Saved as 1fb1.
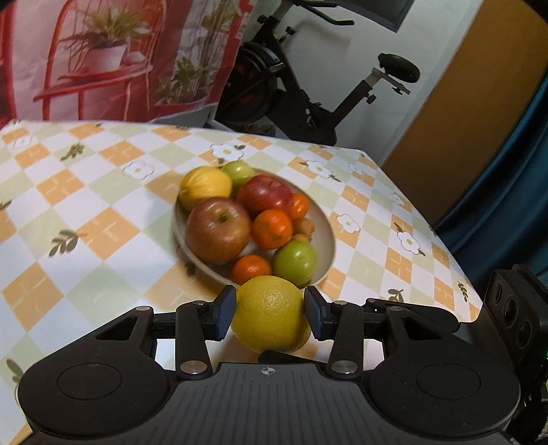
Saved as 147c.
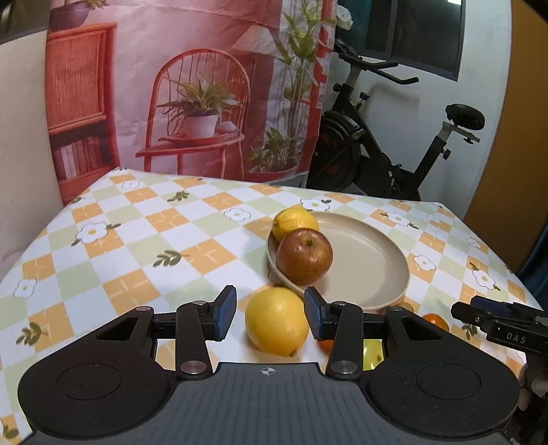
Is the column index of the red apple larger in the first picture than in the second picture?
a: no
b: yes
a
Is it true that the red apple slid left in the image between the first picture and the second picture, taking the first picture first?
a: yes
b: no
b
